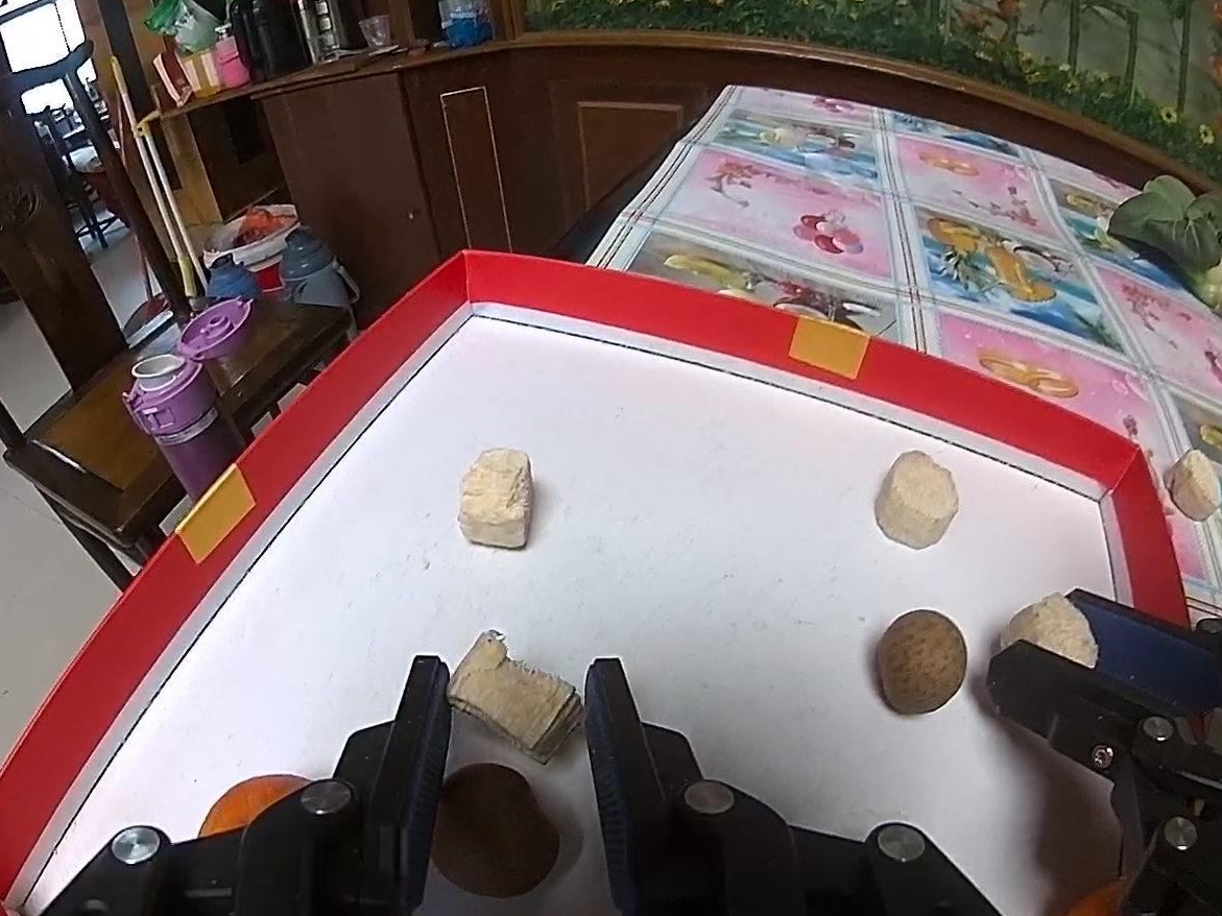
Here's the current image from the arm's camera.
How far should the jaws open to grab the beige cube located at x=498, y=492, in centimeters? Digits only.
1.8

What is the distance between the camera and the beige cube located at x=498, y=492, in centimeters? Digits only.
15.6

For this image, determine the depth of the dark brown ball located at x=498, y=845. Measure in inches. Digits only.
4.2

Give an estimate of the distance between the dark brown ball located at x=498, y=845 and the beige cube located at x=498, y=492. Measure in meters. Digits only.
0.082

